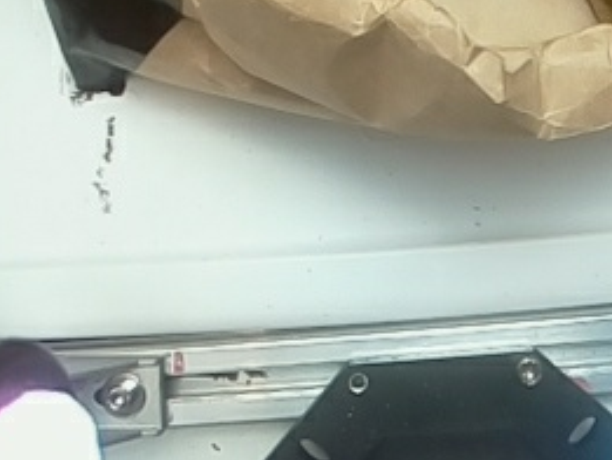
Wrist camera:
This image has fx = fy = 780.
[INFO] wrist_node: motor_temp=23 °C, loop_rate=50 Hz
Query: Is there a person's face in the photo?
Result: No, there is no face in view.
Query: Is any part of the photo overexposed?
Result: Yes, the bottom left corner has a patch that is blown out to white.
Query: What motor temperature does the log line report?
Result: The log line reports a motor temperature of 23 °C.
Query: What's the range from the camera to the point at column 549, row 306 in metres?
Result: 0.29 m
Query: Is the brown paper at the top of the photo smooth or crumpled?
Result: Crumpled
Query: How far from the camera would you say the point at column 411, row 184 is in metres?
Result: 0.29 m
